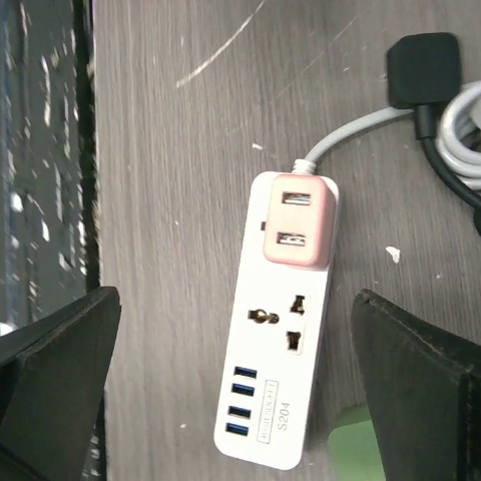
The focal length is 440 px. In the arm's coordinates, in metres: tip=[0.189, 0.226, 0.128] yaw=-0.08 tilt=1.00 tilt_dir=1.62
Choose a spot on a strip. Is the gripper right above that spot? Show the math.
Strip: pixel (276, 351)
Going straight down, the gripper lands at: (267, 296)
Error right in the image ≈ 0.005 m
Error up in the image ≈ -0.029 m
Image right, in the arm's axes = (cos(yaw), sin(yaw)) = (cos(-0.08), sin(-0.08)) = (0.997, -0.080)
Image up, in the arm's axes = (-sin(yaw), cos(yaw)) = (0.080, 0.997)
Move = error right × image right + error up × image up = 0.005 × (0.997, -0.080) + (-0.029) × (0.080, 0.997) = (0.003, -0.029) m
Target = tip + move = (0.189, 0.226) + (0.003, -0.029) = (0.192, 0.197) m
Distance to move = √(0.003² + (-0.029)²) = 0.029 m
Lined up (within 0.02 m)? 0.029 ≥ 0.02, so no
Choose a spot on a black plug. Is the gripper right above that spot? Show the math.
Black plug: pixel (422, 68)
Going straight down, the gripper lands at: (267, 296)
Error right in the image ≈ 0.083 m
Error up in the image ≈ 0.115 m
Image right, in the arm's axes = (cos(yaw), sin(yaw)) = (cos(-0.08), sin(-0.08)) = (0.997, -0.080)
Image up, in the arm's axes = (-sin(yaw), cos(yaw)) = (0.080, 0.997)
Move = error right × image right + error up × image up = 0.083 × (0.997, -0.080) + 0.115 × (0.080, 0.997) = (0.092, 0.108) m
Target = tip + move = (0.189, 0.226) + (0.092, 0.108) = (0.281, 0.334) m
Distance to move = √(0.092² + 0.108²) = 0.142 m
Lined up (within 0.02 m)? 0.142 ≥ 0.02, so no
